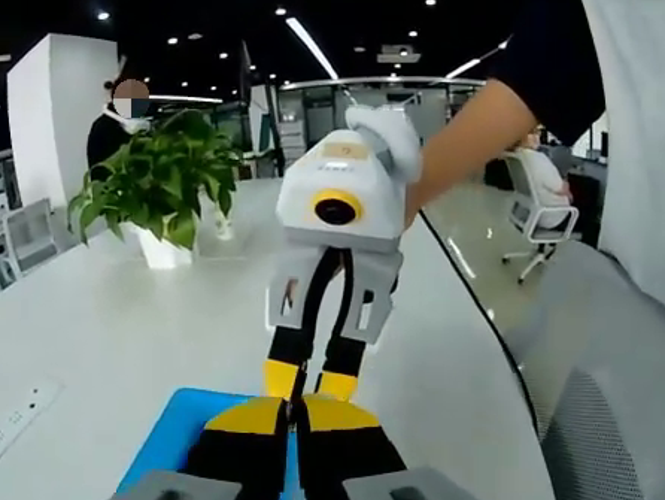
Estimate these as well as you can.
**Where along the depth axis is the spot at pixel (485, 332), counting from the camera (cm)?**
39.0 centimetres

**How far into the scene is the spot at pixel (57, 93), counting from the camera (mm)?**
1789 millimetres

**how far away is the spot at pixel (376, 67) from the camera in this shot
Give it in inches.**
206.6 inches

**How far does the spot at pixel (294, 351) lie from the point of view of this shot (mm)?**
178 millimetres

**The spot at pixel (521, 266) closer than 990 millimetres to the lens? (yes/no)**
no

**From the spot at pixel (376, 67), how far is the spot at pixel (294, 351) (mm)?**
6232 millimetres

